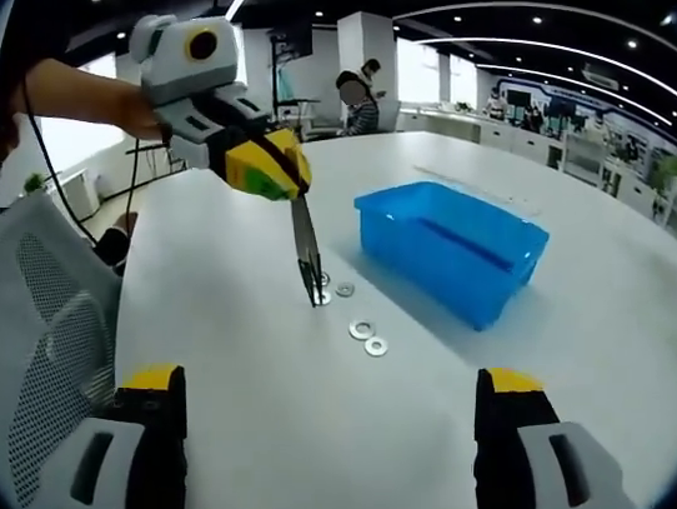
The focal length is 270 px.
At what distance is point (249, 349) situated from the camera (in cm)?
17.1

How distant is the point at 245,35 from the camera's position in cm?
303.8

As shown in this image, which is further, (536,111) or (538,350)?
(536,111)

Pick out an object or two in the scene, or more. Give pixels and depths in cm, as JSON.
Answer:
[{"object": "tweezers", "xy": [306, 248], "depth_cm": 17.1}]

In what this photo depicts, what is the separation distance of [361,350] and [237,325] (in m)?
0.096

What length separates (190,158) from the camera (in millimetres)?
145

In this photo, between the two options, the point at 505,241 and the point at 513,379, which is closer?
the point at 513,379

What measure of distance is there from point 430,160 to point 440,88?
239.26 inches

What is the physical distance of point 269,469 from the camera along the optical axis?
101 millimetres

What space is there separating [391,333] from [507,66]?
24.984 feet

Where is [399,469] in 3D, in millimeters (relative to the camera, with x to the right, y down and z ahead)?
(32, 111, 100)

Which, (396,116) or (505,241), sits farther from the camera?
(396,116)

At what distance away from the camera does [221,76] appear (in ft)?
0.530

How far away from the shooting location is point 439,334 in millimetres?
178

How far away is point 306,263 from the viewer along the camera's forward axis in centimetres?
17.8

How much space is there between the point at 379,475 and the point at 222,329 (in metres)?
0.151

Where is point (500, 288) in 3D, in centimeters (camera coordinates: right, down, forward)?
(10.5, 2.2, 14.8)

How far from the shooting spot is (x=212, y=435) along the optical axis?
4.48 inches
